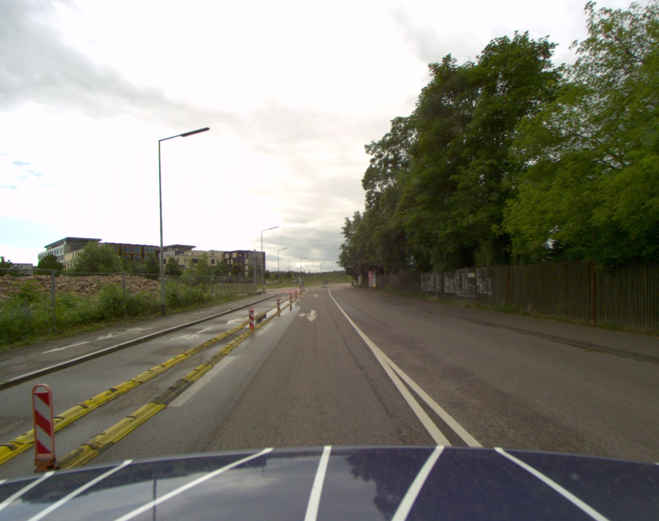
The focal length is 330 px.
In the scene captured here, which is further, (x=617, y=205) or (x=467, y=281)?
(x=467, y=281)

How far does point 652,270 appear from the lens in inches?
343

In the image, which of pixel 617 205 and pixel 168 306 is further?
pixel 168 306

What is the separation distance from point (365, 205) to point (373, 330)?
1961 cm

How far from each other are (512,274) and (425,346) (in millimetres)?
7939

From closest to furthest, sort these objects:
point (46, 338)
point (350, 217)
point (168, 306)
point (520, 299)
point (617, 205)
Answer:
point (617, 205)
point (46, 338)
point (520, 299)
point (168, 306)
point (350, 217)

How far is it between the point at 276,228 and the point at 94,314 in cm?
3359

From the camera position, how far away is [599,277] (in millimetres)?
10176

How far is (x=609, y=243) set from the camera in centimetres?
1025

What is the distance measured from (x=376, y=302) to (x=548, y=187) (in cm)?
1552

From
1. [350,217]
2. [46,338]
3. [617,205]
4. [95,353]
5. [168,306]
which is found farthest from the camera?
[350,217]

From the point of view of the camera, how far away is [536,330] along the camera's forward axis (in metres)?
10.2

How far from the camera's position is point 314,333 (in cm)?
1090

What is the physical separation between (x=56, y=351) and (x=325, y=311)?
11.5 meters

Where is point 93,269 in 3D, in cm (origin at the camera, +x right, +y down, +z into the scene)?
(-3932, 167, 5526)

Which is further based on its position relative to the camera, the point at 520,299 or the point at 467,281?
the point at 467,281

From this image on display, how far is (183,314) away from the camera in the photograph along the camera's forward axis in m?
17.4

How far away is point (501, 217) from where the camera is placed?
13.0m

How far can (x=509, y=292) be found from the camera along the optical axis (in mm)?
14261

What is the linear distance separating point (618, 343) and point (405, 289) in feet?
74.5

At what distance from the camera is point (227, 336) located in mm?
10264

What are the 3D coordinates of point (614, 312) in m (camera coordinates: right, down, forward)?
(8.31, 1.52, 9.66)

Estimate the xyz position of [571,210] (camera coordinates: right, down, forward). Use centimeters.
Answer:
(588, -118, 819)
